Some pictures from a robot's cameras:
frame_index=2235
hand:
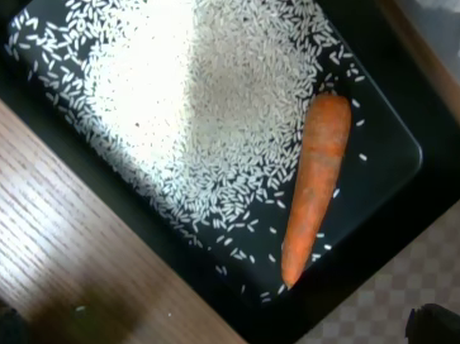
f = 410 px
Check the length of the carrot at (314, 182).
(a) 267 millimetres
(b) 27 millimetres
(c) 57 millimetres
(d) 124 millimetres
d
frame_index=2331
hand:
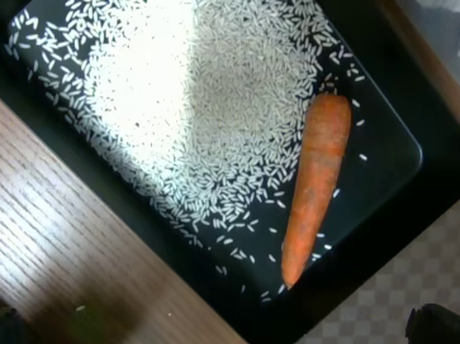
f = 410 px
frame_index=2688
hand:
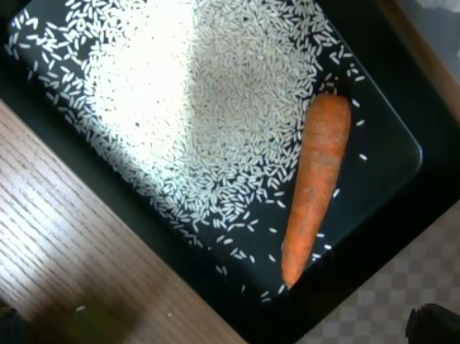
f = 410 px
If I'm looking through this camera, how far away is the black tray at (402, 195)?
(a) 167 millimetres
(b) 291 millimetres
b
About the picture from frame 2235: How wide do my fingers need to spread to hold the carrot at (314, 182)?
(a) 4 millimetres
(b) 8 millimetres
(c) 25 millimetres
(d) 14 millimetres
c
